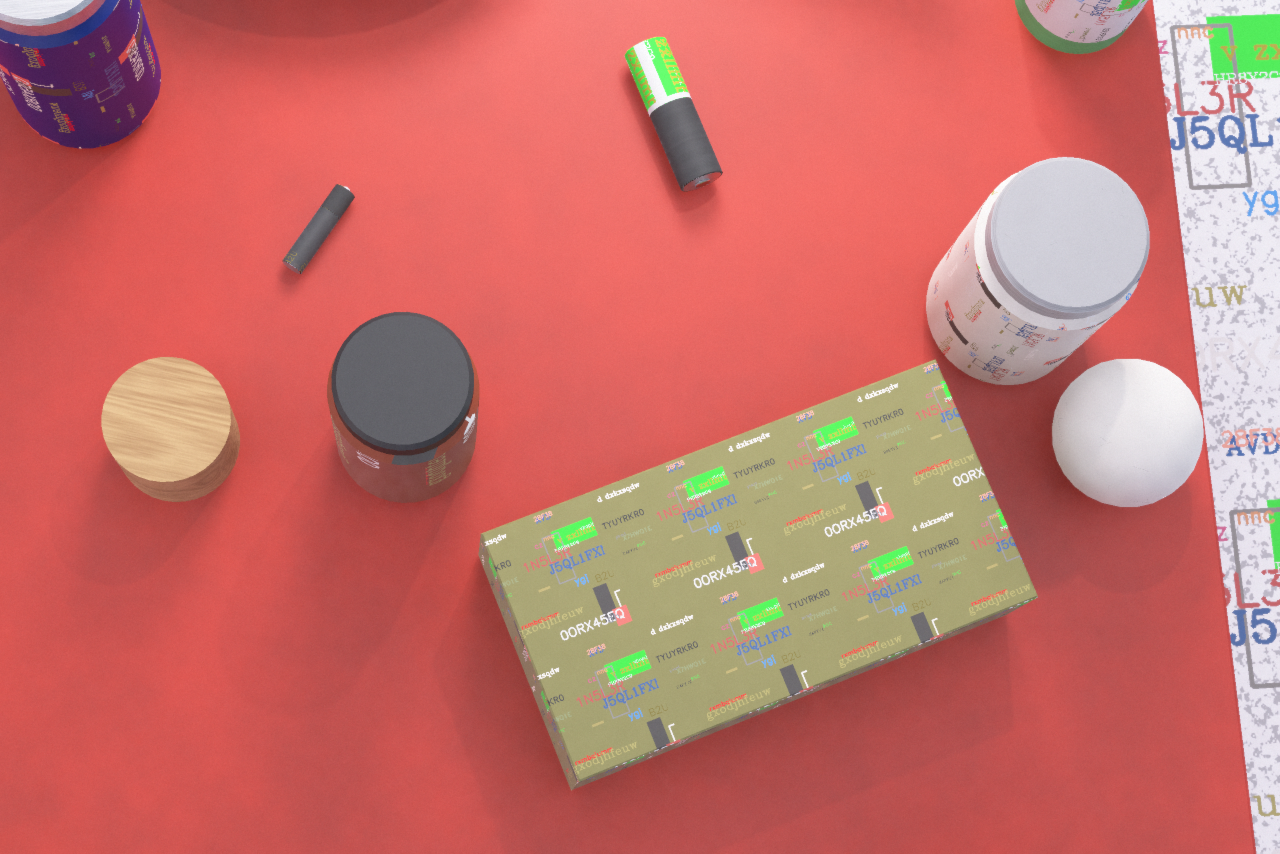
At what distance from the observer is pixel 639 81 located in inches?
44.12

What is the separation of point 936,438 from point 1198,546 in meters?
0.151

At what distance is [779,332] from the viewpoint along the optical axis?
111.7 cm

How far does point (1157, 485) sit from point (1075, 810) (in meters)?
0.151

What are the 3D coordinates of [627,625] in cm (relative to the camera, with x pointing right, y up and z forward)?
(-0.5, -8.4, 102.2)

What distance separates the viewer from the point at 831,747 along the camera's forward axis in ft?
3.541

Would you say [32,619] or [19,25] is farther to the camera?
[32,619]

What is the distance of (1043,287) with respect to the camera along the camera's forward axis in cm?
99.5

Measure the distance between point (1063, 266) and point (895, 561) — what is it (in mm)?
145

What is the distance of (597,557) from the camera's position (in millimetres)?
1026

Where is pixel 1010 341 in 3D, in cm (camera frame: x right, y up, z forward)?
(16.0, 3.7, 104.5)

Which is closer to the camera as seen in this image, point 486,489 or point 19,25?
point 19,25

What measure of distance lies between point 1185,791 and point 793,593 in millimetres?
211

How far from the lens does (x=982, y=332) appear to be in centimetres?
105.5

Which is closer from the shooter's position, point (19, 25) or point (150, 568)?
point (19, 25)

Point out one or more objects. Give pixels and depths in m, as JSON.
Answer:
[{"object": "box", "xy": [753, 572], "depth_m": 1.031}, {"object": "jar", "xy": [1038, 270], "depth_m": 0.997}]

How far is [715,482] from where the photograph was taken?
1.037m

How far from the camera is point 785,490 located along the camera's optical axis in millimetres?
1039
